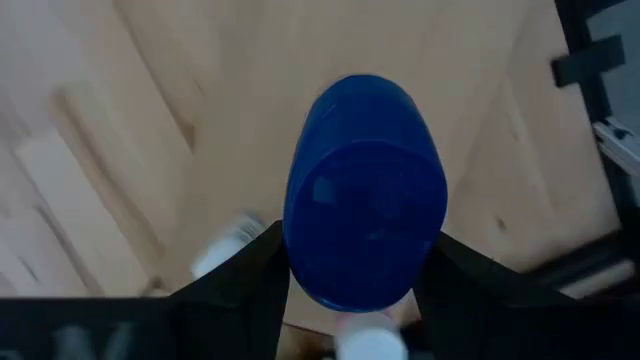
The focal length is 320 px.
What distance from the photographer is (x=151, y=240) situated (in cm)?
29.2

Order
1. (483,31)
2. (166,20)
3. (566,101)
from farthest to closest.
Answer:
(566,101) → (166,20) → (483,31)

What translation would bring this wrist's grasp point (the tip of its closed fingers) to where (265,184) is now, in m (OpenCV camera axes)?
(-0.052, -0.018, 0.131)

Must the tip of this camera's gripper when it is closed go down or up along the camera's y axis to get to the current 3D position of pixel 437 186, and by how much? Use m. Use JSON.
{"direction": "up", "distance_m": 0.018}

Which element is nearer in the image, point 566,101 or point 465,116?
point 465,116

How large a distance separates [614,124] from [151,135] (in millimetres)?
409

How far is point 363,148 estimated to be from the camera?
0.237 ft

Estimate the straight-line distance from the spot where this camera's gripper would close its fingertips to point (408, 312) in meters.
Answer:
0.215

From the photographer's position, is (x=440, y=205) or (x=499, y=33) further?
(x=499, y=33)

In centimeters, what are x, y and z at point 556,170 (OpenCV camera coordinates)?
(21.9, -1.2, 29.9)

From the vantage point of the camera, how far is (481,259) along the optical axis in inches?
3.04

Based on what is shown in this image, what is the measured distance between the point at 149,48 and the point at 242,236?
18.0cm

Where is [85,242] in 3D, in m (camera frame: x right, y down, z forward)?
(-0.213, 0.054, 0.289)

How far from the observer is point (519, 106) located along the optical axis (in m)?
0.286

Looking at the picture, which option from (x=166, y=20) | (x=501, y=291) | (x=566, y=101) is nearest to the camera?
(x=501, y=291)

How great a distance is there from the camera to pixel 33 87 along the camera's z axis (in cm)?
26.4

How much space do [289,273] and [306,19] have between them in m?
0.189

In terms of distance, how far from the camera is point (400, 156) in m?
0.073

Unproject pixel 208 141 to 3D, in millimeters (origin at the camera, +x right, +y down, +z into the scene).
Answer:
(-83, -30, 235)

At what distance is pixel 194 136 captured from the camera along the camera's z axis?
27.7cm

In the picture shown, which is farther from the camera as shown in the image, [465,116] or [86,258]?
[86,258]

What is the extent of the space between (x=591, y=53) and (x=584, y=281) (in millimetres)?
209

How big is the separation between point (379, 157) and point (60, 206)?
322mm

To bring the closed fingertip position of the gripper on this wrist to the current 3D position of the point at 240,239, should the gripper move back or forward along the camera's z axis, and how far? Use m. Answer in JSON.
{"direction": "forward", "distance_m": 0.088}

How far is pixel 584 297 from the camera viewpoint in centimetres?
31.3

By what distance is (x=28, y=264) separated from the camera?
0.290m

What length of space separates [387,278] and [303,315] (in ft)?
0.655
